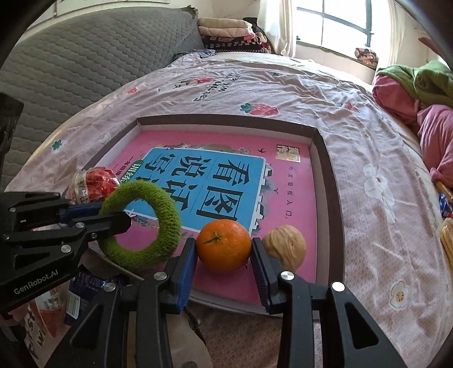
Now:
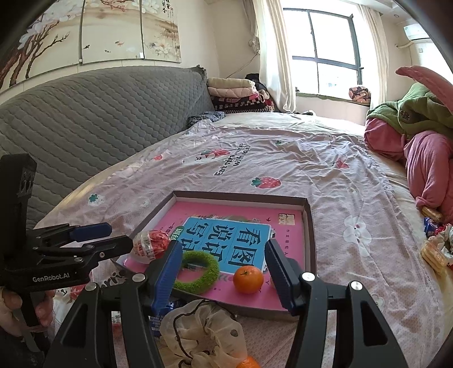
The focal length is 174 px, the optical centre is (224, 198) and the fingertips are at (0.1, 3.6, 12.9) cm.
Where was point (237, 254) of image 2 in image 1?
[212, 198]
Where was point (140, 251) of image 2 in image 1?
[74, 199]
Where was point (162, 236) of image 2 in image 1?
[103, 175]
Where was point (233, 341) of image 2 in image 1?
out of view
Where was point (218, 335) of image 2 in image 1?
out of view
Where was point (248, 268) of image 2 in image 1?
[223, 227]
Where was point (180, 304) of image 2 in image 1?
[122, 283]
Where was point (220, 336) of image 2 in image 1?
out of view
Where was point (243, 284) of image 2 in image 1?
[212, 259]
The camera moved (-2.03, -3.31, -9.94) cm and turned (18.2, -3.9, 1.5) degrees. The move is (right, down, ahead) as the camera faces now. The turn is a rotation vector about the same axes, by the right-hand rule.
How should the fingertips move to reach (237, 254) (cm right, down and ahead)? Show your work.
Same point in image 1: (212, 198)
Lens distortion: small
Without the rotation = (212, 198) rotated by (-18.2, 3.9, -1.5) degrees = (224, 255)
Disparity in x = 224 − 237 = -13 px
Pixels from centre = 224 − 224 = 0 px
Depth = (focal length × move right − pixels from centre × move ahead) / disparity = (174 × (-2.03) − 0 × (-9.94)) / (-13) = (-353.22 − 0) / (-13) = -353.22 / (-13) = 27.2 cm
Right of the camera ≈ 2.0 cm
Down from the camera ≈ 9.1 cm
Offset = (right, down, depth) − fingertips = (2.0, 9.1, 27.2) − (0.1, 3.6, 12.9) = (1.9, 5.5, 14.3) cm
Between the fingers? no
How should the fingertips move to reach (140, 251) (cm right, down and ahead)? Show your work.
Same point in image 1: (74, 199)
Lens distortion: too large to triangulate
Depth by eye ≈ 23.3 cm
Right of the camera ≈ -12.7 cm
Down from the camera ≈ 8.0 cm
Offset = (right, down, depth) − fingertips = (-12.7, 8.0, 23.3) − (0.1, 3.6, 12.9) = (-12.8, 4.4, 10.4) cm
Between the fingers? no
